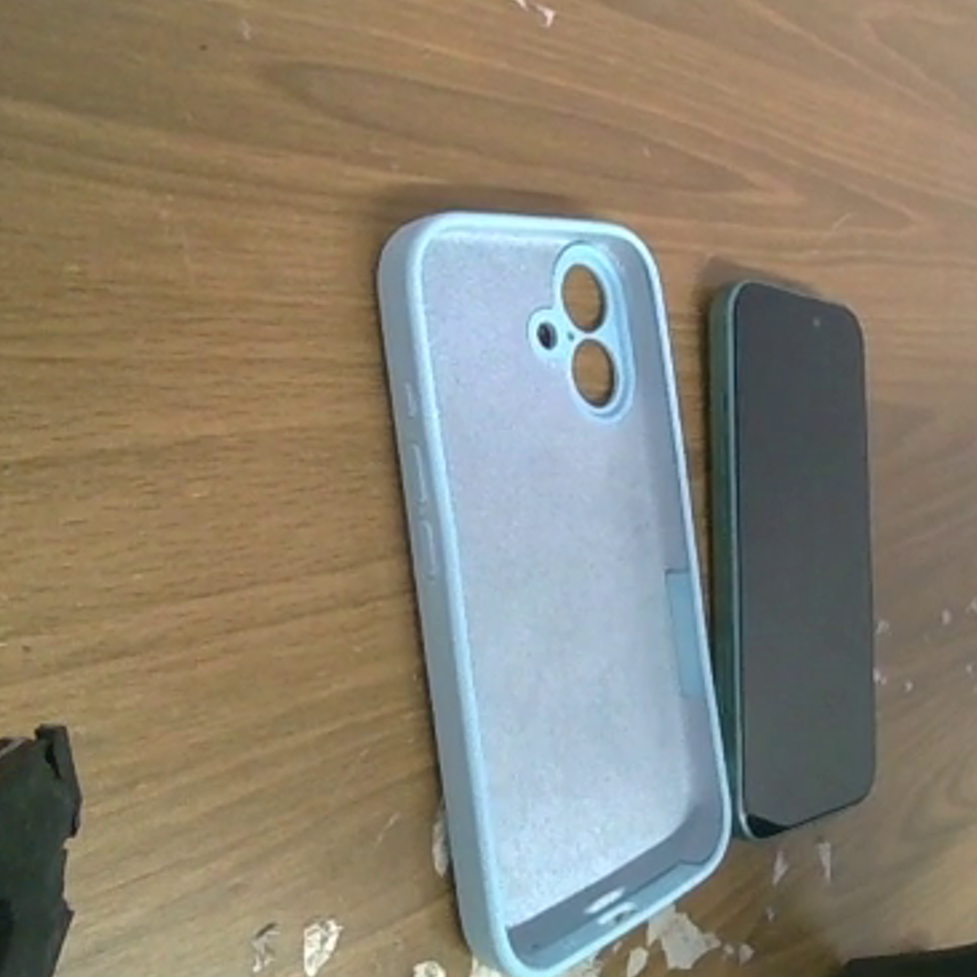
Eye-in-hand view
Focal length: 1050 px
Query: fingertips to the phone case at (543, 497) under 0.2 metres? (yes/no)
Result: yes
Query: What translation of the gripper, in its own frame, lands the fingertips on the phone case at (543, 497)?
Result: In the gripper frame, the offset from the fingertips to the phone case at (543, 497) is 0.002 metres left, 0.039 metres down and 0.124 metres forward.
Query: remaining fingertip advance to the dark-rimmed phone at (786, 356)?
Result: The forward offset of the dark-rimmed phone at (786, 356) from the gripper's fingertips along the gripper's pointing direction is 0.199 metres.
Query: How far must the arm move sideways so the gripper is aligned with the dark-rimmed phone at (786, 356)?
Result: Lining my fingers up with the dark-rimmed phone at (786, 356) takes a sideways move of 0.065 metres right.
